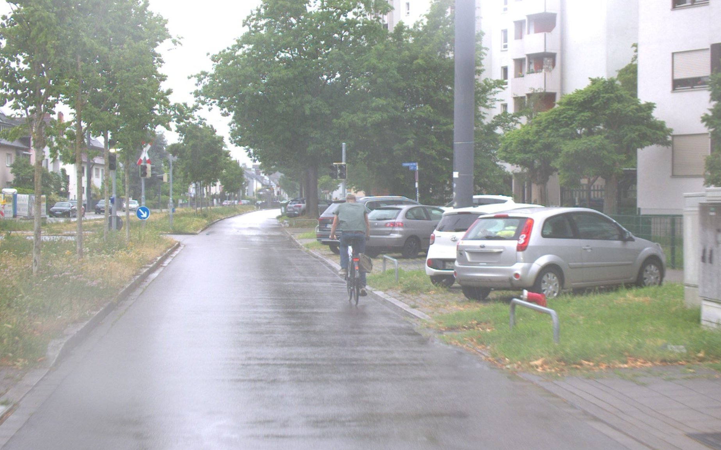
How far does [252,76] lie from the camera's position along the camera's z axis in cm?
7547

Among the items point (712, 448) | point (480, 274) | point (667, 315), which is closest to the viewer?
point (712, 448)

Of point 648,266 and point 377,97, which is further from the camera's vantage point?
point 377,97

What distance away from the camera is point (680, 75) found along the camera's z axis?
45.0 m

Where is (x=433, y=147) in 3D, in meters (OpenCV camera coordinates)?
(4.13, -4.39, 76.38)

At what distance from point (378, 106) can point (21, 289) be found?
56.7 m

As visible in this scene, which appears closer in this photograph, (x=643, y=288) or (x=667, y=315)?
(x=667, y=315)

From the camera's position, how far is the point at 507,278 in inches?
790

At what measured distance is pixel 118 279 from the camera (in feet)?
68.4

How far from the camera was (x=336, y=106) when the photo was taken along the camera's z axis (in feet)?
243

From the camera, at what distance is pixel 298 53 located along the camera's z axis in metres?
76.1

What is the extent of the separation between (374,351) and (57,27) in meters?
6.57

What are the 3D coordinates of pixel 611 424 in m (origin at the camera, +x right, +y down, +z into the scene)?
(1.75, 1.39, 9.35)

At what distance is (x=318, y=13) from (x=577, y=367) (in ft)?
209

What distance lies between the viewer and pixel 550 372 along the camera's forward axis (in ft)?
39.8

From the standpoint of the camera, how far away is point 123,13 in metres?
29.5

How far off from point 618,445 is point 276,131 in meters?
68.0

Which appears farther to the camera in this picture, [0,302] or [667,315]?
[667,315]

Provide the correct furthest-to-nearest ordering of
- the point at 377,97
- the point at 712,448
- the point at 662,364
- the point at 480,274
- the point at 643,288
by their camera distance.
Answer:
the point at 377,97
the point at 480,274
the point at 643,288
the point at 662,364
the point at 712,448

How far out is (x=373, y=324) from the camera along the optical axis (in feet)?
66.1

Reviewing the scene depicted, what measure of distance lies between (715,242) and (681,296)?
116 inches

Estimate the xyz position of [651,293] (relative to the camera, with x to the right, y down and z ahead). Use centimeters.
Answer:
(411, 97, 1896)

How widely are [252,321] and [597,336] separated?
197 inches
